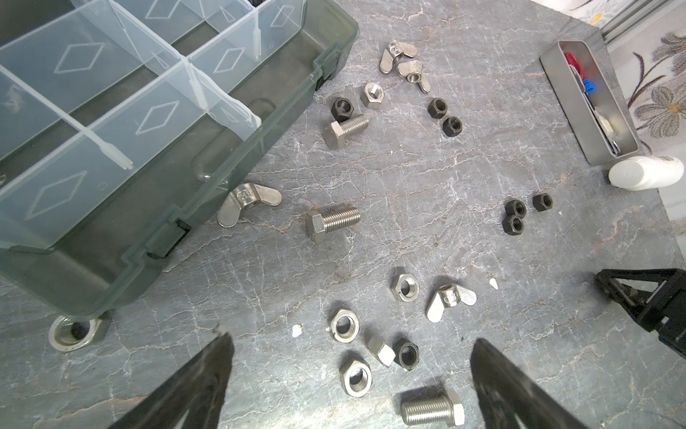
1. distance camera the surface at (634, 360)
approximately 31.0 cm
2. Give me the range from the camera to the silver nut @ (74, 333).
approximately 15.9 cm
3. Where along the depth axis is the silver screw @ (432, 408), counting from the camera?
approximately 20.5 cm
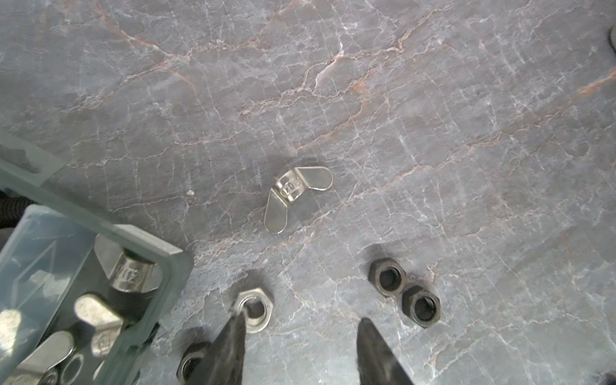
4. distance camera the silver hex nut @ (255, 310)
approximately 16.5 cm
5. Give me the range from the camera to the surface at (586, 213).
approximately 20.2 cm
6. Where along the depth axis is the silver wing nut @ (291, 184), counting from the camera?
approximately 16.3 cm
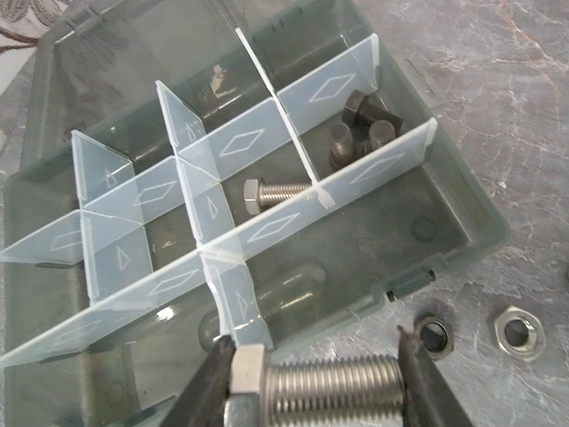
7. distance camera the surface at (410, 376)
approximately 7.5 cm
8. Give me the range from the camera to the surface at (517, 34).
approximately 19.7 cm
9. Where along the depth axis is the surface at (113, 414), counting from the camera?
approximately 23.9 cm
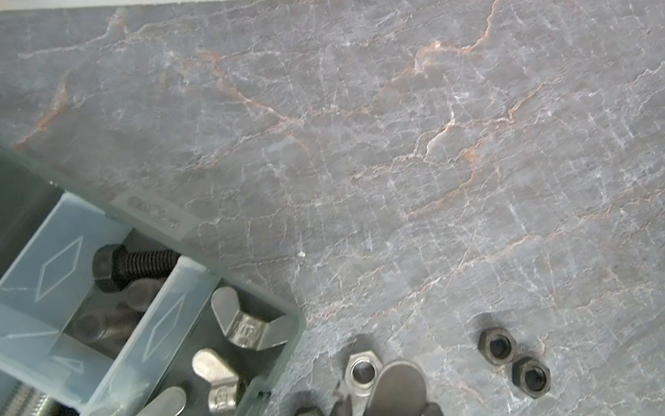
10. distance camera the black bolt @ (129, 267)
approximately 21.3 cm
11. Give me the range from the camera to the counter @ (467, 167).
approximately 24.0 cm
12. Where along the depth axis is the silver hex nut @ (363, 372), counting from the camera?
approximately 20.3 cm
